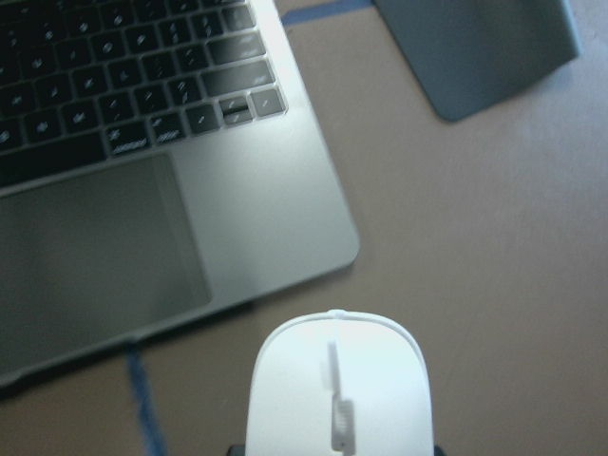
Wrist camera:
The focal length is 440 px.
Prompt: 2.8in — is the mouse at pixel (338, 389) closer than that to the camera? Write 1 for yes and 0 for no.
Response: 0

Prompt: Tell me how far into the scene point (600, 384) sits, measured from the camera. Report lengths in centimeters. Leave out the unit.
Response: 25.9

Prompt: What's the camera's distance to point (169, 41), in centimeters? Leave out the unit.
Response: 26.1

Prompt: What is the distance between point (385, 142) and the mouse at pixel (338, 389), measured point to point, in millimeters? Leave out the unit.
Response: 174

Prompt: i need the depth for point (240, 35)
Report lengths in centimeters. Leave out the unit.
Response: 26.8

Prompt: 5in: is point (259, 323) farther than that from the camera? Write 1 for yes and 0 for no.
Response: 1

